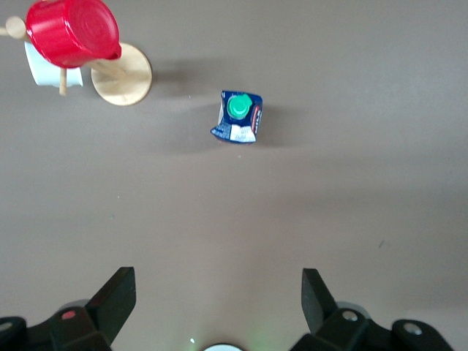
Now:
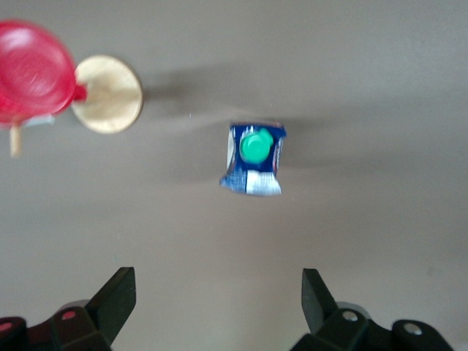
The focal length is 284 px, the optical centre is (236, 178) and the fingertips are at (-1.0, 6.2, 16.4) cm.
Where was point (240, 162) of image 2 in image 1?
[227, 117]
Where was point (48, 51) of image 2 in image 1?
[103, 13]
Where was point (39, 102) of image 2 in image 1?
[92, 46]
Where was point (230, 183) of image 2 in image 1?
[218, 132]
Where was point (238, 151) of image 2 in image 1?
[226, 108]
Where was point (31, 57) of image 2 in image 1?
[92, 15]
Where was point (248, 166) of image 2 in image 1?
[232, 121]
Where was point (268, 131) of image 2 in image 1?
[249, 96]
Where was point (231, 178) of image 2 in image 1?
[219, 128]
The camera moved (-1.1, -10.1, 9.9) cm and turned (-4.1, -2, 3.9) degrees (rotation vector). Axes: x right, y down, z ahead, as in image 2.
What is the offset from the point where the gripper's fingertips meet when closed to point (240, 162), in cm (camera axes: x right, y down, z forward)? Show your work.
In image 1: (227, 117)
Lens distortion: small
With the camera's turn undone = (227, 117) rotated by (4.1, 2, -3.9) degrees = (232, 96)
Disparity in y = 96 - 162 = -66 px
Pixels from centre = 96 - 178 = -82 px
Depth = (focal length * move down - pixels from centre * move ahead) / disparity = (284 * (-10.1) - (-82) * 9.9) / (-66) = (-2868.4 - (-811.8)) / (-66) = -2056.6 / (-66) = 31.2 cm
Right of the camera = (x - centre x) * depth / focal length = (240 - 236) * 31.2 / 284 = 0.4 cm
Down from the camera = (y - centre y) * depth / focal length = (162 - 178) * 31.2 / 284 = -1.8 cm
From the fingertips = (right, down, depth) - fingertips = (0.4, -1.8, 31.2) - (-1.0, 6.2, 16.4) = (1.4, -8.0, 14.8) cm
Would closing now pinch that exact spot? no
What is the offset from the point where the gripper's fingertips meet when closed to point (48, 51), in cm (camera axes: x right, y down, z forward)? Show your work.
In image 1: (103, 13)
Lens distortion: small
With the camera's turn undone = (103, 13) rotated by (4.1, 2, -3.9) degrees = (98, -3)
Disparity in y = -3 - 51 = -54 px
Pixels from centre = -3 - 178 = -181 px
Depth = (focal length * move down - pixels from centre * move ahead) / disparity = (284 * (-10.1) - (-181) * 9.9) / (-54) = (-2868.4 - (-1791.9)) / (-54) = -1076.5 / (-54) = 19.9 cm
Right of the camera: about -13.3 cm
Down from the camera: about -9.1 cm
From the fingertips = (right, down, depth) - fingertips = (-13.3, -9.1, 19.9) - (-1.0, 6.2, 16.4) = (-12.3, -15.3, 3.5) cm
Would closing now pinch that exact spot? no
